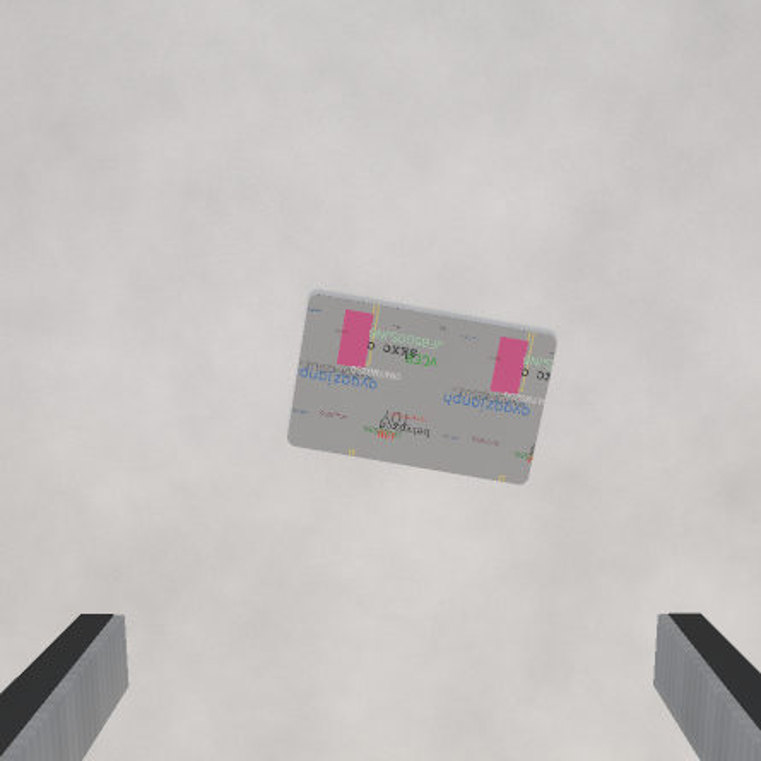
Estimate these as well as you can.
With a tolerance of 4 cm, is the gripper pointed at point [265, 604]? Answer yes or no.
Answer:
no
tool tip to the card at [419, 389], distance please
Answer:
10.8 cm
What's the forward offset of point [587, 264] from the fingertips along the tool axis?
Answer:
10.4 cm
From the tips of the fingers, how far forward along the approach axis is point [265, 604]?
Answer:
10.6 cm
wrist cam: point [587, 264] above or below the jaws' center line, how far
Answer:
7.1 cm up
